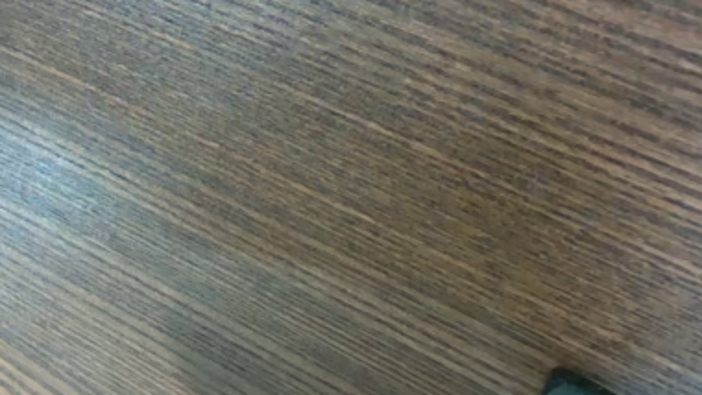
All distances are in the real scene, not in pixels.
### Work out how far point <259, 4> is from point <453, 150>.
Approximately 37 mm.

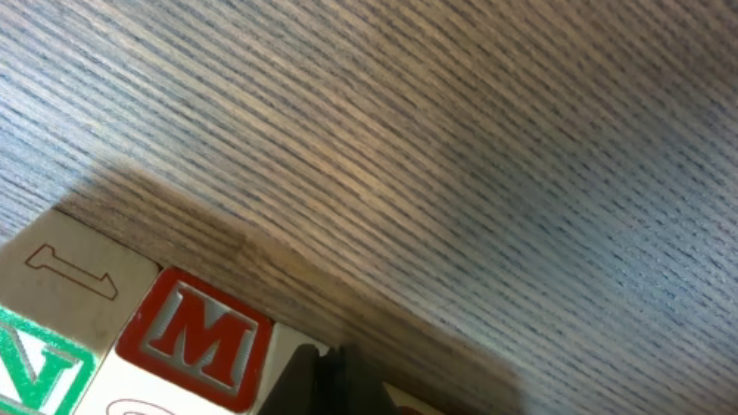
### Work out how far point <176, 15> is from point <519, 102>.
Approximately 68 mm.

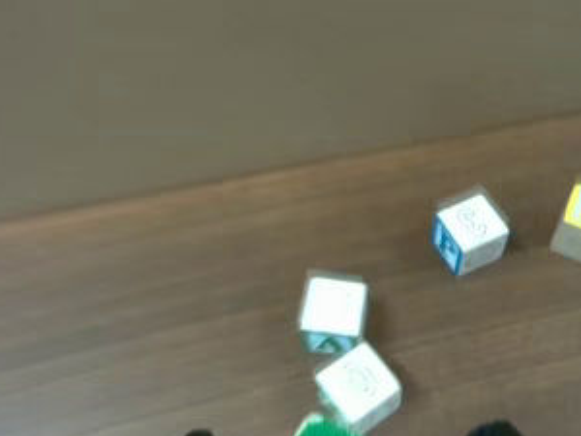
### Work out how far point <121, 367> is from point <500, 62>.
Approximately 277 mm.

